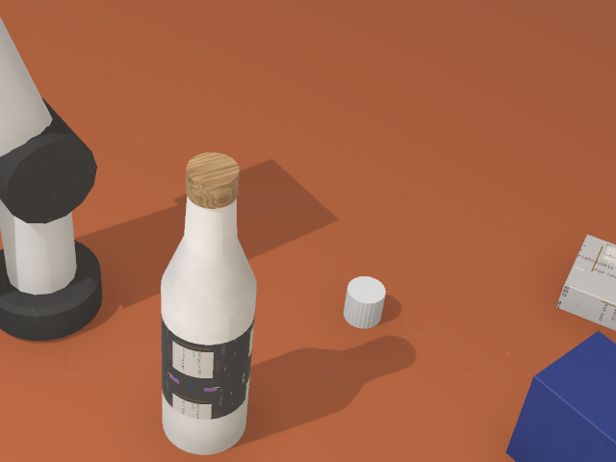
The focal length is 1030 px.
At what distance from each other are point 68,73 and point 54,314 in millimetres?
366

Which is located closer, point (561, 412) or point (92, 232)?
point (561, 412)

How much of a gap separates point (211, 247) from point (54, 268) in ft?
0.656

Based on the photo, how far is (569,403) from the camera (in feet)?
2.180

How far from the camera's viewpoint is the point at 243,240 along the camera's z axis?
87.8cm

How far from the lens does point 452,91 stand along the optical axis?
107.4 cm

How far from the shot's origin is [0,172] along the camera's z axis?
66.7 centimetres

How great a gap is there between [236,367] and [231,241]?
9.9cm

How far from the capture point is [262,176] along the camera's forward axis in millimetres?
944

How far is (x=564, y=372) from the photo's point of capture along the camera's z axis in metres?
0.684

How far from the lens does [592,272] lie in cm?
84.5

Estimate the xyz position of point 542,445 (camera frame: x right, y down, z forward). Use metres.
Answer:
(0.159, 0.145, 0.701)

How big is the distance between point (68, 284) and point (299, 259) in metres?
0.199

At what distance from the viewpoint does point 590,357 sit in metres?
0.696

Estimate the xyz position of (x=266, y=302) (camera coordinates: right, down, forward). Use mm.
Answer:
(-34, 58, 825)

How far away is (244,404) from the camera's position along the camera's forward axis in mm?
704

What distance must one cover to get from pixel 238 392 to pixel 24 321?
184mm

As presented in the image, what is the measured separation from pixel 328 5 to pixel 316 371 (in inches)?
21.64

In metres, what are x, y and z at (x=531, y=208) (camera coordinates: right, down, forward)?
(0.204, -0.021, 0.944)
